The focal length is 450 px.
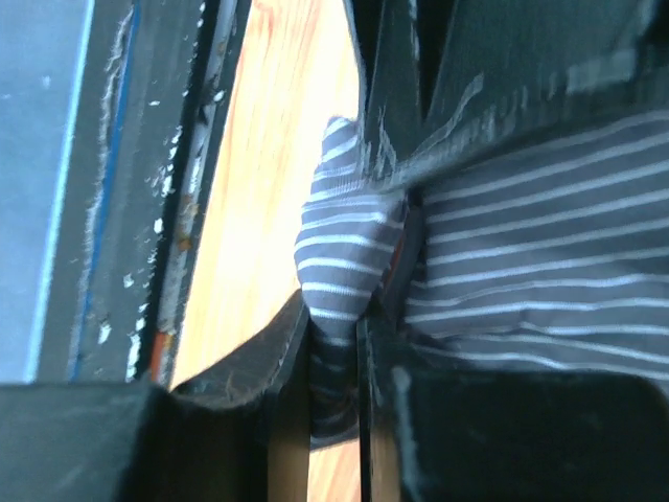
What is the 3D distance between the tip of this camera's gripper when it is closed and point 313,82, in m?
0.099

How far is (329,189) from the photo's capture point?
0.453ft

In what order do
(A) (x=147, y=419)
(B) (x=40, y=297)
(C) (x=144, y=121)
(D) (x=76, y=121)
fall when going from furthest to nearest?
1. (B) (x=40, y=297)
2. (D) (x=76, y=121)
3. (C) (x=144, y=121)
4. (A) (x=147, y=419)

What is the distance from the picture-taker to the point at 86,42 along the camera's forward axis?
30.8cm

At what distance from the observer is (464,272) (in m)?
0.134

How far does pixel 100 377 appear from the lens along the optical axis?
290mm

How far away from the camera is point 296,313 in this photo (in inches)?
4.78

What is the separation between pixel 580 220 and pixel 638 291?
0.076 feet

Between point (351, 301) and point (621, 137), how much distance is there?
0.084m

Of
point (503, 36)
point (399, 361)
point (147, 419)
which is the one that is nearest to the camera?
point (147, 419)

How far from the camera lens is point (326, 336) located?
117mm

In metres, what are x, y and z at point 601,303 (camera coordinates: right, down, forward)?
(0.071, 0.014, 0.116)

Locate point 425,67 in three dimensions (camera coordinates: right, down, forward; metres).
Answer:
(0.017, -0.035, 0.084)

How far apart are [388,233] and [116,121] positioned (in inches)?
9.19

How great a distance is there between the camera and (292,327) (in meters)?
0.110

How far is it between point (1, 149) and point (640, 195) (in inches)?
18.57

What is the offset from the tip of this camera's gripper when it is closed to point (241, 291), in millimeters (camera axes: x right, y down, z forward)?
(-45, 2, 64)

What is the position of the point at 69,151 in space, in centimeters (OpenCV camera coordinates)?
(-18.4, -6.9, 31.9)

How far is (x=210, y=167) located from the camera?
259mm

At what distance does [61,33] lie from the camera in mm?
333

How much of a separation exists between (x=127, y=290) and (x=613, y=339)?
0.837 feet

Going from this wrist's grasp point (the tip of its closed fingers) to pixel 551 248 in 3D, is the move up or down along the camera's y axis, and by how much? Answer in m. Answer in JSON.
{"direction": "up", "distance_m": 0.018}

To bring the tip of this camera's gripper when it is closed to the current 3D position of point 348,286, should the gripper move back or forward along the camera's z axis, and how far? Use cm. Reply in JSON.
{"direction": "back", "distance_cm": 3.1}

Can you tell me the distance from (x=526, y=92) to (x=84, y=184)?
1.020 feet

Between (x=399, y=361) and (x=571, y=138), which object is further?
(x=571, y=138)

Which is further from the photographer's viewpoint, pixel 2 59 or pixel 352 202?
pixel 2 59

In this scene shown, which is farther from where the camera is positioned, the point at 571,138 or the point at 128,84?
the point at 128,84
